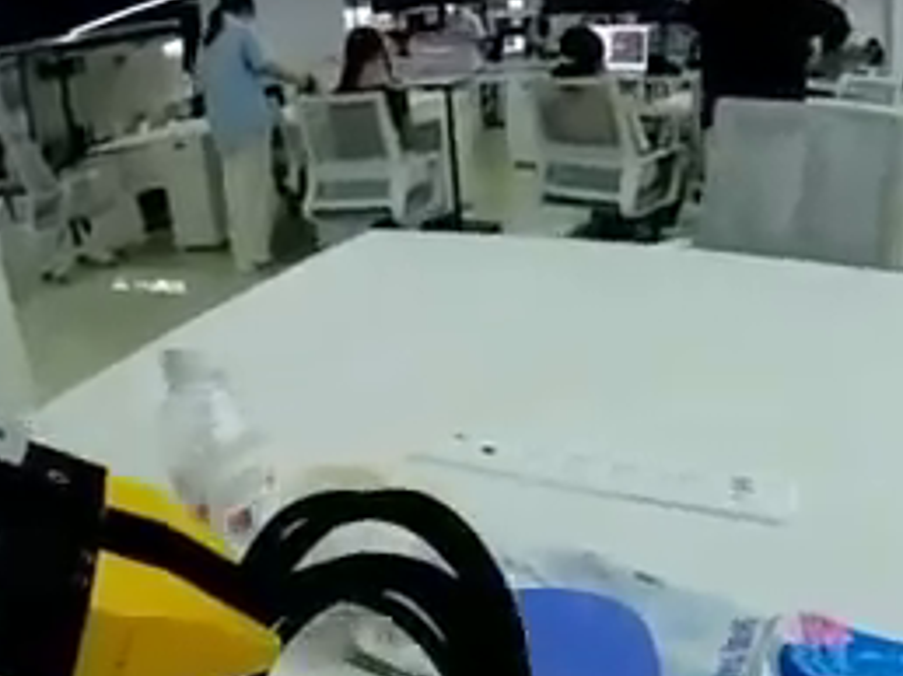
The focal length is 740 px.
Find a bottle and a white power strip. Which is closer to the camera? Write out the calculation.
Bottle: pixel (218, 453), depth ≈ 37.8 cm
White power strip: pixel (764, 499), depth ≈ 49.6 cm
Compare the depths: 37.8 < 49.6
Closer: bottle
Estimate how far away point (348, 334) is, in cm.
82.6
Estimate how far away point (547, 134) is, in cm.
281.9
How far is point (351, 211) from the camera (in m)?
3.11
